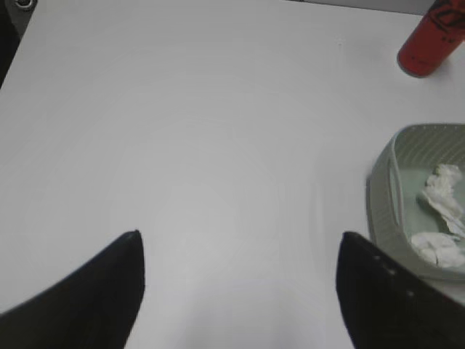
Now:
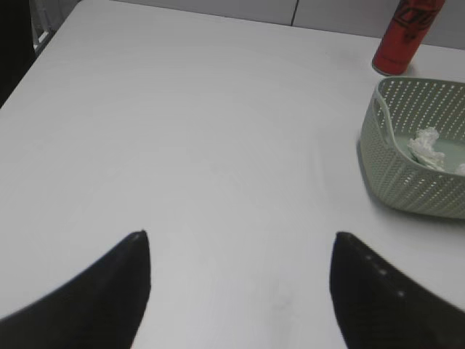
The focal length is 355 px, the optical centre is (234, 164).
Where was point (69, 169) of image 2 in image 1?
[50, 230]
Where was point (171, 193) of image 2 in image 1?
[157, 253]
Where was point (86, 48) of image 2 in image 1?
[55, 56]
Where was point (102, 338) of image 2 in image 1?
on the gripper
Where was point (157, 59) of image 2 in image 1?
[136, 66]
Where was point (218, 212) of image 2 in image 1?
[206, 275]
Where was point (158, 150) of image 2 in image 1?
[142, 198]
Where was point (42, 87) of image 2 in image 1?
[12, 119]
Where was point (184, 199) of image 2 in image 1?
[170, 260]
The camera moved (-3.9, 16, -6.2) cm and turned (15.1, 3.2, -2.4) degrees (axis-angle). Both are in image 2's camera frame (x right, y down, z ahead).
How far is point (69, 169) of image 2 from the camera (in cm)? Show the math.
Match in image 1: (50, 230)
Lens distortion: small
Without the rotation = (50, 230) rotated by (-15.1, -3.2, 2.4) degrees = (1, 329)
Shift in y = 329 - 169 = 160 px
Pixels from centre = 329 - 164 = 165 px
Depth = (focal length * move down - pixels from centre * move ahead) / shift = (355 * 16 - 165 * (-6.2)) / 160 = (5680 - (-1023)) / 160 = 6703 / 160 = 41.9 cm
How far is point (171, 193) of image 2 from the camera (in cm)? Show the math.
Match in image 1: (157, 253)
Lens distortion: small
Without the rotation = (157, 253) rotated by (-15.1, -3.2, 2.4) degrees = (120, 360)
Shift in y = 360 - 193 = 167 px
Pixels from centre = 360 - 164 = 196 px
Depth = (focal length * move down - pixels from centre * move ahead) / shift = (355 * 16 - 196 * (-6.2)) / 167 = (5680 - (-1215.2)) / 167 = 6895.2 / 167 = 41.3 cm
